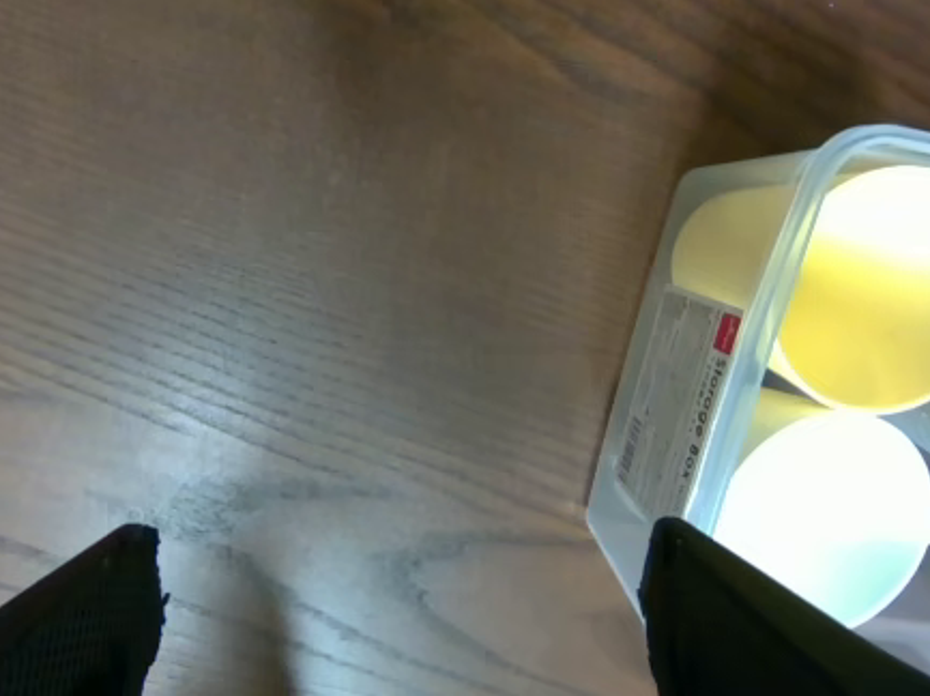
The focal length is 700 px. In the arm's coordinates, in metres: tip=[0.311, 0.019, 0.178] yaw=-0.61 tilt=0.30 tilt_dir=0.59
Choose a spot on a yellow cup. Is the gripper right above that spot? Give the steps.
Yellow cup: pixel (905, 278)
Where the gripper would land: (332, 312)
Gap right in the picture ≈ 0.187 m
Gap up in the picture ≈ 0.022 m
Picture right, in the arm's axes = (cos(yaw), sin(yaw)) = (cos(-0.61), sin(-0.61)) = (0.820, -0.573)
Picture up, in the arm's axes = (-sin(yaw), cos(yaw)) = (0.573, 0.820)
Move = gap right × picture right + gap up × picture up = 0.187 × (0.820, -0.573) + 0.022 × (0.573, 0.820) = (0.166, -0.089) m
Target = tip + move = (0.311, 0.019) + (0.166, -0.089) = (0.477, -0.070) m
Distance to move = √(0.166² + (-0.089)²) = 0.188 m
Lined up (within 0.02 m)? 0.188 ≥ 0.02, so no
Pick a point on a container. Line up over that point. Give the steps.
Container: pixel (699, 351)
Where the gripper would land: (332, 312)
Gap right in the picture ≈ 0.117 m
Gap up in the picture ≈ -0.002 m
Picture right, in the arm's axes = (cos(yaw), sin(yaw)) = (cos(-0.61), sin(-0.61)) = (0.820, -0.573)
Picture up, in the arm's axes = (-sin(yaw), cos(yaw)) = (0.573, 0.820)
Move = gap right × picture right + gap up × picture up = 0.117 × (0.820, -0.573) + (-0.002) × (0.573, 0.820) = (0.095, -0.069) m
Target = tip + move = (0.311, 0.019) + (0.095, -0.069) = (0.406, -0.050) m
Distance to move = √(0.095² + (-0.069)²) = 0.117 m
Lined up before moving (within 0.02 m)? 0.117 ≥ 0.02, so no
